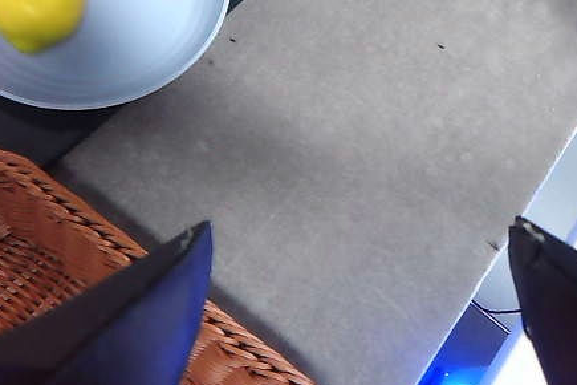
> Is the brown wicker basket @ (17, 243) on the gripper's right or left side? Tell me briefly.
The brown wicker basket lies to the gripper's left.
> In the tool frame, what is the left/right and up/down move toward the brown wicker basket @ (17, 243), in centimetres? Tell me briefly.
Go 21.8 cm left and 13.7 cm down.
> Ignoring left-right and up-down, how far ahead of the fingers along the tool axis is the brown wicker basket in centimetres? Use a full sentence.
The approach-axis offset between the TCP and the brown wicker basket is 22.4 cm.
